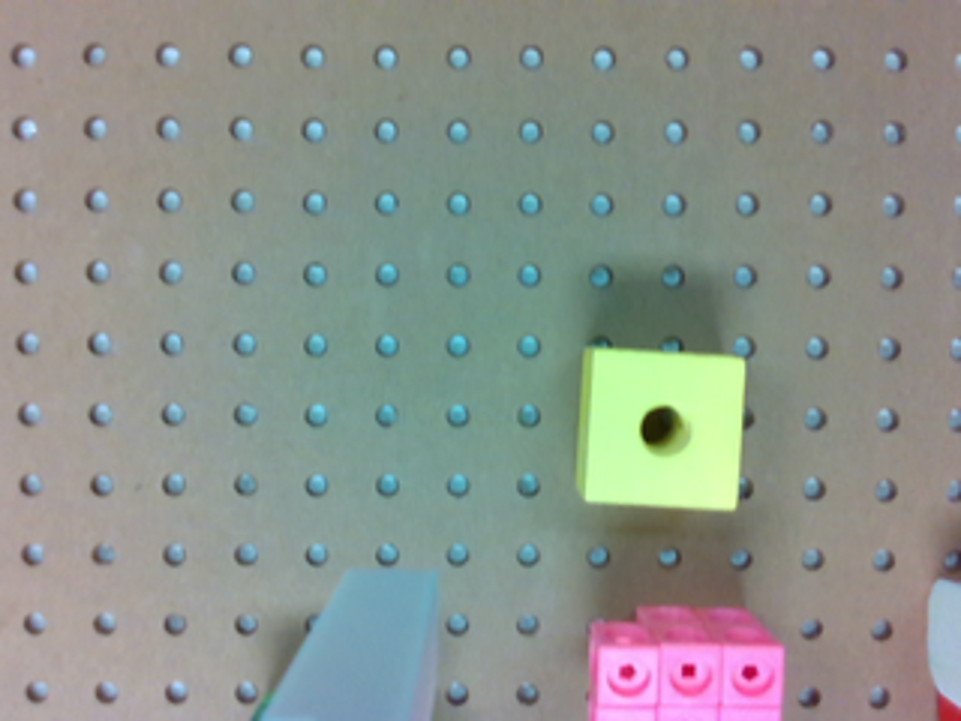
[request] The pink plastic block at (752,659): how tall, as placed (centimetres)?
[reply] 4.0
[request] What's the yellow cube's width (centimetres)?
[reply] 5.1
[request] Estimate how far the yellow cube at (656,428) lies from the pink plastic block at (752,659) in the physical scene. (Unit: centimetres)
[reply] 8.2
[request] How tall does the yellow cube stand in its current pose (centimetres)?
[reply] 3.3
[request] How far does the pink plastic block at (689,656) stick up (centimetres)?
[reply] 4.1
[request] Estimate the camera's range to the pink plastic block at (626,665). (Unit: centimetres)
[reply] 29.3
